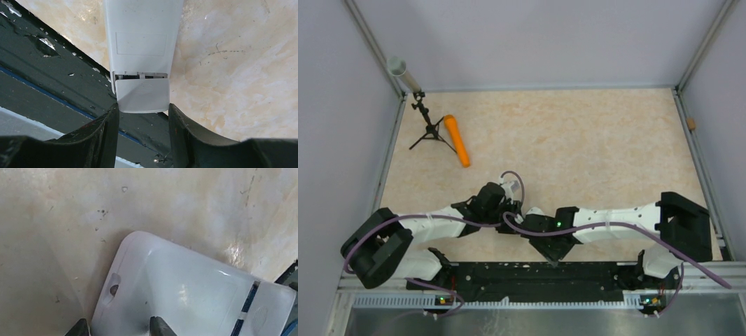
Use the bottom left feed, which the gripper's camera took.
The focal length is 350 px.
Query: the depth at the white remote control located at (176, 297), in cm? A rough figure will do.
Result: Approximately 16 cm.
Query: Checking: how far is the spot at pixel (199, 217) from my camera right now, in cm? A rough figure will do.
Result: Approximately 18 cm.
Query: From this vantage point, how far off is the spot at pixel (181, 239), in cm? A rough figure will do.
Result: Approximately 18 cm.
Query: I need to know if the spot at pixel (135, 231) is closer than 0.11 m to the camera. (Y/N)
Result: N.
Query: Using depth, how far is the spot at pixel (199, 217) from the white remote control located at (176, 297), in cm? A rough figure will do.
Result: Approximately 5 cm.
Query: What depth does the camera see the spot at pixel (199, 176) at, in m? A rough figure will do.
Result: Approximately 0.17 m.
